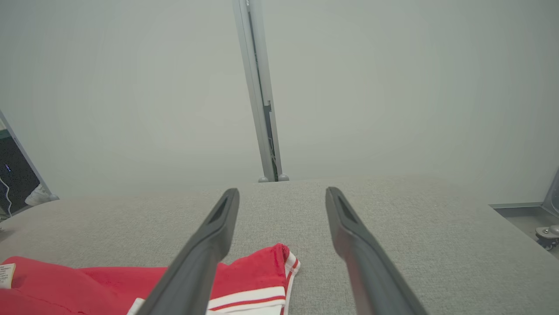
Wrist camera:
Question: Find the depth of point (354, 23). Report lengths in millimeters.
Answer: 557mm.

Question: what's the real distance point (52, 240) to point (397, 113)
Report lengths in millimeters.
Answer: 858mm.

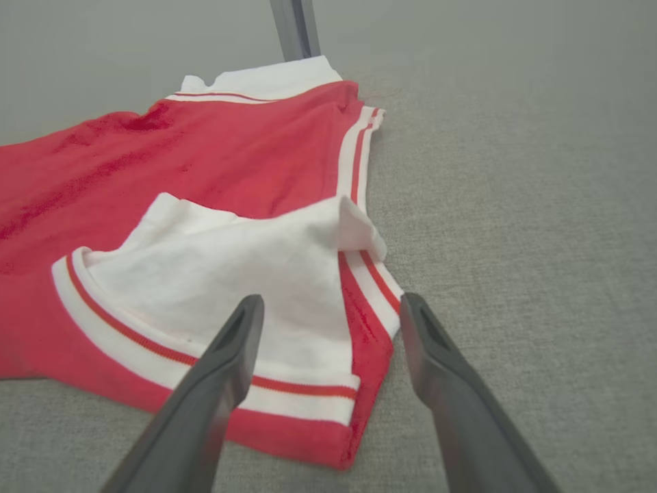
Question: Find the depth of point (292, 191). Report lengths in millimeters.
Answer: 188mm.

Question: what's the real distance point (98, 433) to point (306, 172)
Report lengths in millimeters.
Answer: 156mm.

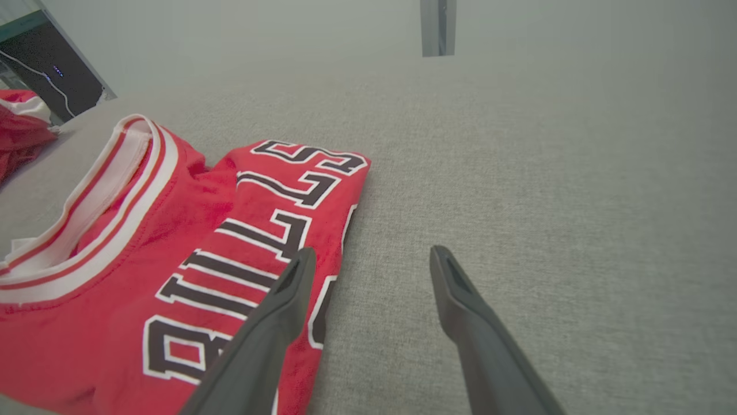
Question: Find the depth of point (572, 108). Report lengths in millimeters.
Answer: 212mm.

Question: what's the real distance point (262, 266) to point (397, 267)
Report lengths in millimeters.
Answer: 68mm.

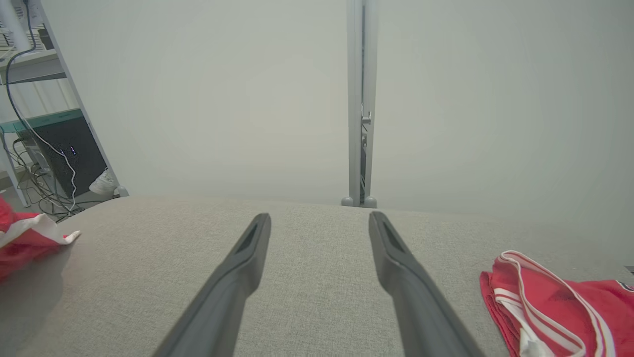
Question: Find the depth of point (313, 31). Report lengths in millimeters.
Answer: 590mm.

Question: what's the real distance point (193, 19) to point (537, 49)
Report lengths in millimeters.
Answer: 830mm.

